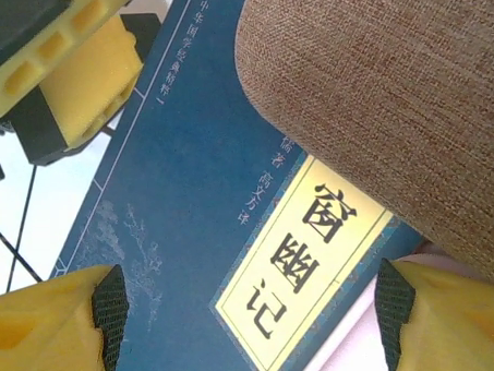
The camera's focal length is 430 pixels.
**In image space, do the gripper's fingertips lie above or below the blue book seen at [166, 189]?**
below

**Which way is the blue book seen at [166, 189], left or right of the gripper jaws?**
left

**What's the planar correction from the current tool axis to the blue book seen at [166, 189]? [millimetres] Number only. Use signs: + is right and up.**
-32, -25

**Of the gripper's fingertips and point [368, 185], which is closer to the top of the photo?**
point [368, 185]

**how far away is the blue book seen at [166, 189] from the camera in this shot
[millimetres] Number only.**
170

